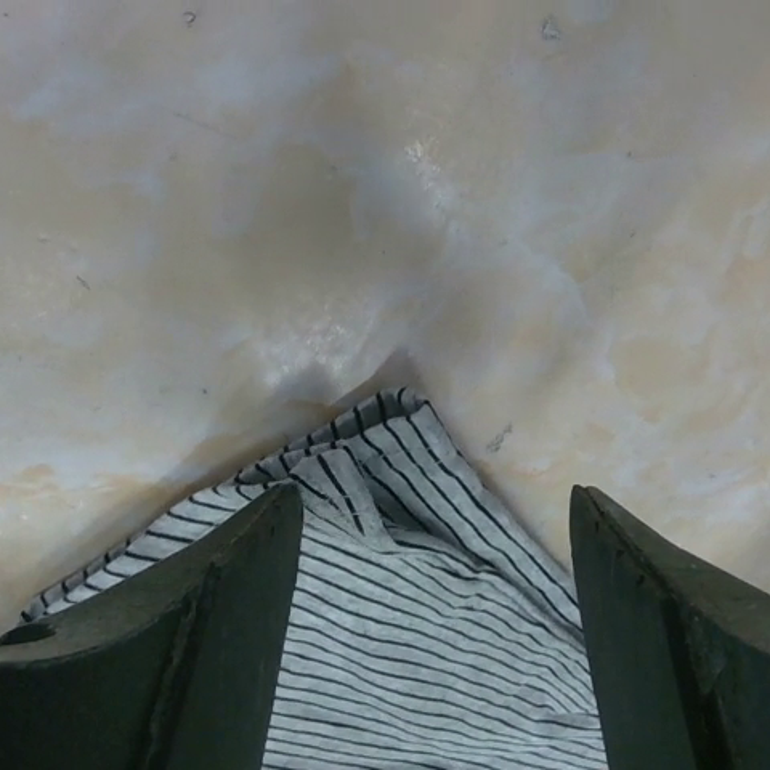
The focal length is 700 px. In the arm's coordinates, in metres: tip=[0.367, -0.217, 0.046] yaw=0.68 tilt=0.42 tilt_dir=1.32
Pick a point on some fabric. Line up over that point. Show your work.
Fabric: at (433, 664)
Where the gripper would land: (401, 422)
Offset right in the picture ≈ 0.010 m
Offset up in the picture ≈ -0.113 m
Picture right, in the arm's axes = (cos(yaw), sin(yaw)) = (cos(0.68), sin(0.68)) = (0.778, 0.629)
Picture up, in the arm's axes = (-sin(yaw), cos(yaw)) = (-0.629, 0.778)
Move = offset right · picture right + offset up · picture up = 0.010 · (0.778, 0.629) + (-0.113) · (-0.629, 0.778) = (0.079, -0.082) m
Target = tip + move = (0.367, -0.217) + (0.079, -0.082) = (0.446, -0.299) m
Length of the move = √(0.079² + (-0.082)²) = 0.114 m
Lined up before the move (within 0.02 m)? 0.114 ≥ 0.02, so no
